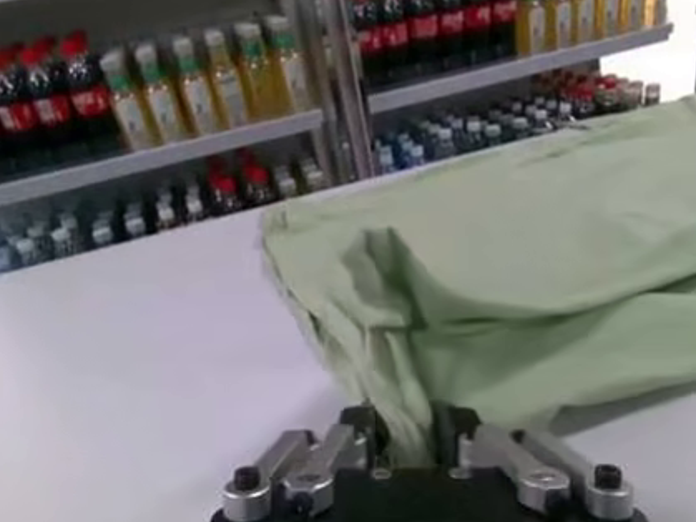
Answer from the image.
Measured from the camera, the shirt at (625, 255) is 32.4 cm away.
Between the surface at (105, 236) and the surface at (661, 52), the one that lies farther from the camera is the surface at (661, 52).
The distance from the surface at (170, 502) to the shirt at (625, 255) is 28.1 cm.
